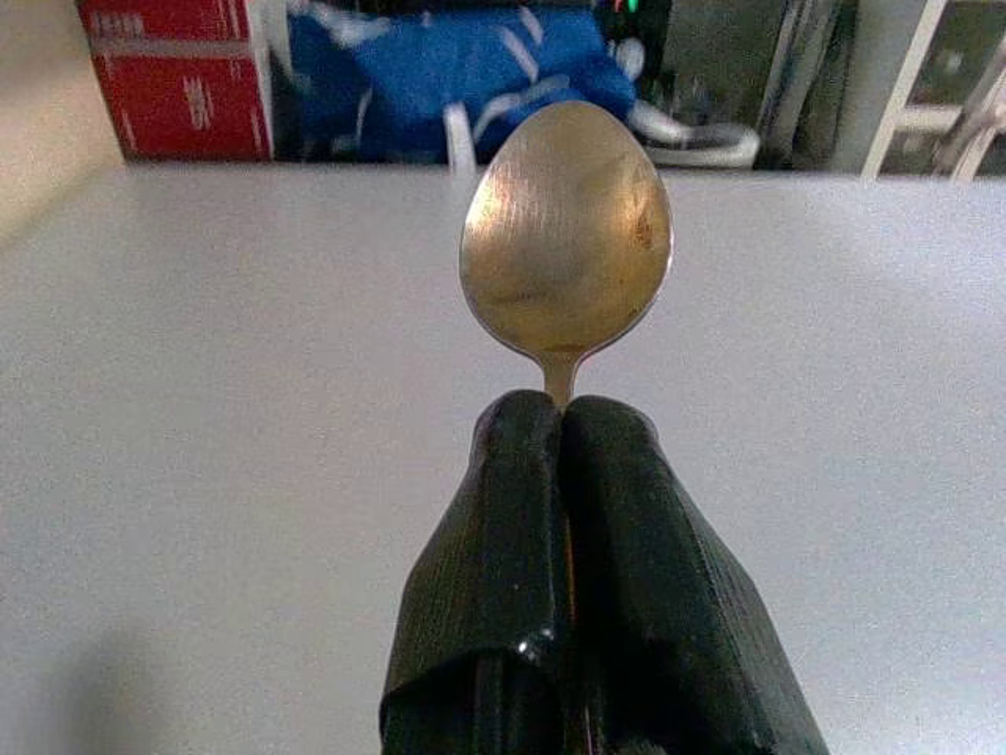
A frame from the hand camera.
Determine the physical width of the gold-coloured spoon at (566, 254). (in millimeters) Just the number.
46
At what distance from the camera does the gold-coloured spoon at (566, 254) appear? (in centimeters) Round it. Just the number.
13
